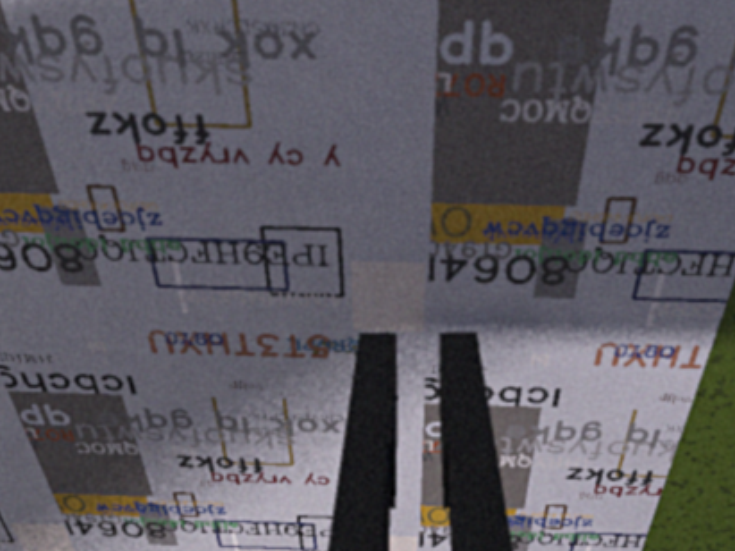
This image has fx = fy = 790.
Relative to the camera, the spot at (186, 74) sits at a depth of 114 mm.
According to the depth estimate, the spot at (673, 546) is 186 mm from the camera.
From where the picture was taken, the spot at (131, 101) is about 118 mm away.
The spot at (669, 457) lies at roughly 164 mm from the camera.
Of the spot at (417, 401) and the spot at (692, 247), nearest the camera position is the spot at (692, 247).
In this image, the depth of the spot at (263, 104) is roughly 116 mm.
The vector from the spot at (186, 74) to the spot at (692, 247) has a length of 85 mm.
